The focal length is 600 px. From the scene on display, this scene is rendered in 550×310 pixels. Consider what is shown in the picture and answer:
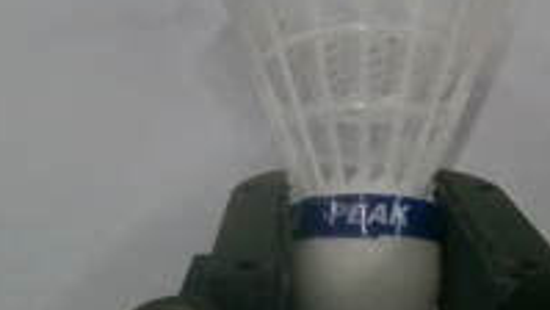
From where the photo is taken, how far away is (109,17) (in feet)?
0.46

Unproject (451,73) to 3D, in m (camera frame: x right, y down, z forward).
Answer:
(0.026, -0.012, 0.087)

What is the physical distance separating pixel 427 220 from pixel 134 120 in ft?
0.22

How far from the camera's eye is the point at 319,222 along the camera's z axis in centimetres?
8.3

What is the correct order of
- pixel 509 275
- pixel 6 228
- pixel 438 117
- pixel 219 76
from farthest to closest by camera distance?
pixel 219 76
pixel 6 228
pixel 438 117
pixel 509 275

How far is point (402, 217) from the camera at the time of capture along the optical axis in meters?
0.08

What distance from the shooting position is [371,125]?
8.3 centimetres

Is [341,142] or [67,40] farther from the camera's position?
[67,40]

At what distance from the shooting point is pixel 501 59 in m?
0.15

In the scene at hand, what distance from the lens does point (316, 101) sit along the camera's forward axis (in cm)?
8.4

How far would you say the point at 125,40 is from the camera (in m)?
0.14

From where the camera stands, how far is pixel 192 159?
122 millimetres

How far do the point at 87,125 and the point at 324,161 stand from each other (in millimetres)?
60

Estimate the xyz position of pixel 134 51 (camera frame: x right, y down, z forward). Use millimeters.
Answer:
(-31, -23, 135)

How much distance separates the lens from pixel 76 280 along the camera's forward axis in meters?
0.11

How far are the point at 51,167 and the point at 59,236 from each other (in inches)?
0.59

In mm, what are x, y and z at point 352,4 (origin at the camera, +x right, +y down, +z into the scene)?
(11, -21, 84)

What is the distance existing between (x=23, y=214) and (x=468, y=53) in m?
0.08

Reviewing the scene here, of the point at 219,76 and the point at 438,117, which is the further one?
the point at 219,76

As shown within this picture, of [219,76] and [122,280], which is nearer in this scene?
[122,280]

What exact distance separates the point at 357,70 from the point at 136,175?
54 mm

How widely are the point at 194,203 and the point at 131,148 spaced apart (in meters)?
0.02

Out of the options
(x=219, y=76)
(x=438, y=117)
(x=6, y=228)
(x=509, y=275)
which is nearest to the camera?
(x=509, y=275)
